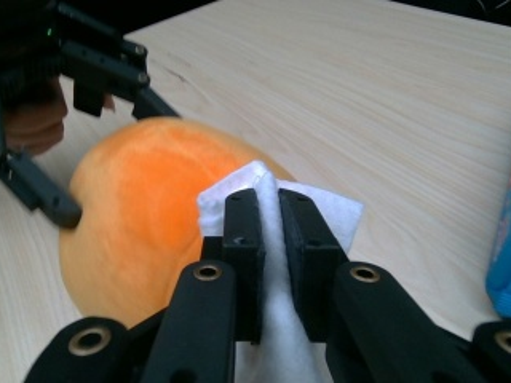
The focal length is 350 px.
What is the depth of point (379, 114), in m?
0.32
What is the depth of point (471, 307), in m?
0.19
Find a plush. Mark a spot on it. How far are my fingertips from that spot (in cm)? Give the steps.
Where the fingertips would meet: at (258, 211), depth: about 11.2 cm
Plush: at (147, 169), depth: about 14.0 cm
Forward = object depth - fingertip depth = 14.0 - 11.2 = 2.8 cm
Right of the fingertips: about -4.3 cm
Down from the fingertips: about -1.5 cm
Straight-line distance = sqrt(forward^2 + right^2 + down^2) = sqrt(2.8^2 + (-4.3)^2 + (-1.5)^2) = 5.3 cm
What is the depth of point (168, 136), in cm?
15.5
